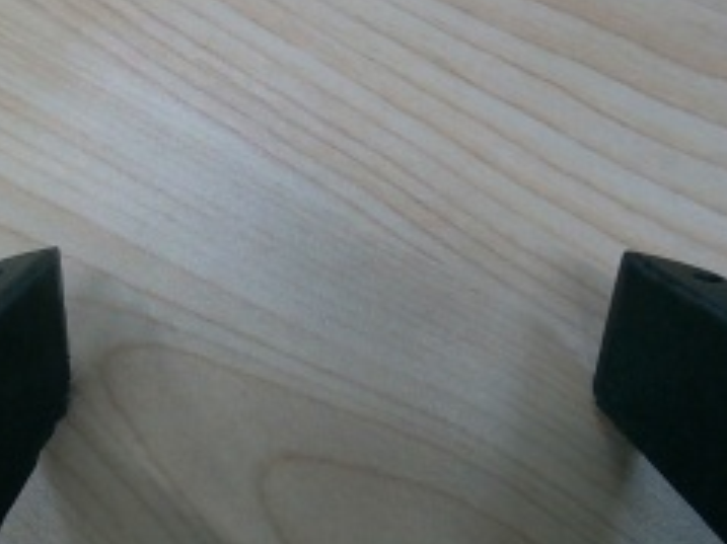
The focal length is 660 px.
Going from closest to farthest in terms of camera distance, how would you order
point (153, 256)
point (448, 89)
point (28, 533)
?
point (28, 533), point (153, 256), point (448, 89)

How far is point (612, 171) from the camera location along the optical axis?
0.416 ft

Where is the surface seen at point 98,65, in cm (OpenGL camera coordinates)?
(-5.3, 4.1, -12.5)

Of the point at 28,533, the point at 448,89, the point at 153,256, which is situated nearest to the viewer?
the point at 28,533

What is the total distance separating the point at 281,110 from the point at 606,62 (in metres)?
0.07

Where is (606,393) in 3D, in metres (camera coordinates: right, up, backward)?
(0.036, -0.018, -0.106)

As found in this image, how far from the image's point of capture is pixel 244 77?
127mm

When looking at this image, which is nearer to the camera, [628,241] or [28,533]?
[28,533]

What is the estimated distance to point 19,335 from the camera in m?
0.07

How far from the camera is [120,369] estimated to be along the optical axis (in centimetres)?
9.9

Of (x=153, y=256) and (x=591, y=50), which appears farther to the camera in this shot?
(x=591, y=50)

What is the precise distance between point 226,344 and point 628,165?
80 millimetres

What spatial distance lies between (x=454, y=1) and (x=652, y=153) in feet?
0.17

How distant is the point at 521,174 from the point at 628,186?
0.02 metres

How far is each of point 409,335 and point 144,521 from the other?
0.05 meters

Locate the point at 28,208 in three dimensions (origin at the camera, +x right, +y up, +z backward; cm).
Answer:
(-5.9, 1.1, -10.9)

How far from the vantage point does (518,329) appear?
0.11 meters

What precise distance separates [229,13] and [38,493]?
0.325 feet

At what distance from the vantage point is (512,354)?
108mm

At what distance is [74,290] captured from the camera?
4.07 inches

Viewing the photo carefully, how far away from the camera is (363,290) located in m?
0.11

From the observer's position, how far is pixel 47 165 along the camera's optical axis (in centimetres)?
11.3

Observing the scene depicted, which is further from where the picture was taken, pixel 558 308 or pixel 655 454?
pixel 558 308
